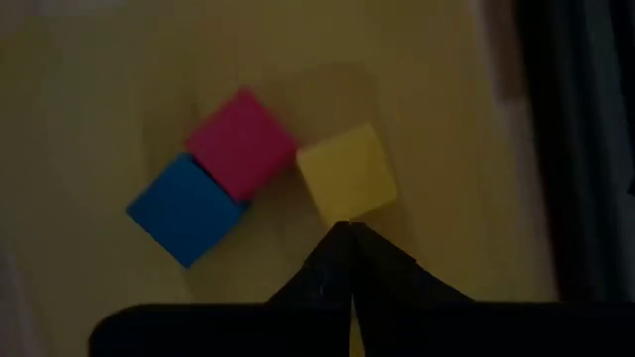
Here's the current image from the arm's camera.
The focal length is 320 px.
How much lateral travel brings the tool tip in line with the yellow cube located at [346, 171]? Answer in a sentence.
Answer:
The sideways correction needed to align the end effector with the yellow cube located at [346, 171] is 0.1 centimeters to the left.
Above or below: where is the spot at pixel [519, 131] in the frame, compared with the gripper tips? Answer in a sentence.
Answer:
The spot at pixel [519, 131] appears above the gripper tips in the frame.
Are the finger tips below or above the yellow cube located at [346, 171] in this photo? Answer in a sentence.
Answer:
In the photo, the finger tips are below the yellow cube located at [346, 171].
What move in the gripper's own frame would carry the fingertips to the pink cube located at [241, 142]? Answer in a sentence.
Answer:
Getting the fingertips onto the pink cube located at [241, 142] requires moving 3.9 centimeters to the left, 2.7 centimeters up and 1.9 centimeters forward.
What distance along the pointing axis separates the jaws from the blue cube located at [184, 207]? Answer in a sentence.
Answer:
Depth-wise, along the approach, the blue cube located at [184, 207] lies in front of the fingers by 0.9 centimeters.
